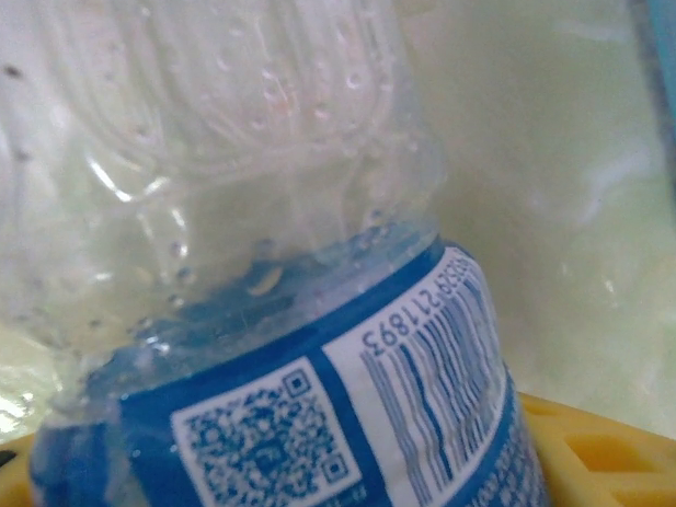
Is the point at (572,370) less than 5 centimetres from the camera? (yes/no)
No.
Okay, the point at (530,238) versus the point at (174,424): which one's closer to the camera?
The point at (174,424).
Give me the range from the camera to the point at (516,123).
Around 11 centimetres.
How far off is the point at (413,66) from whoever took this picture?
Around 10 centimetres.
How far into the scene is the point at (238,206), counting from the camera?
Around 9 centimetres.
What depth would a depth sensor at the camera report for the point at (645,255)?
Around 11 centimetres.
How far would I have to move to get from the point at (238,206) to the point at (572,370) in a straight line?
Around 10 centimetres.
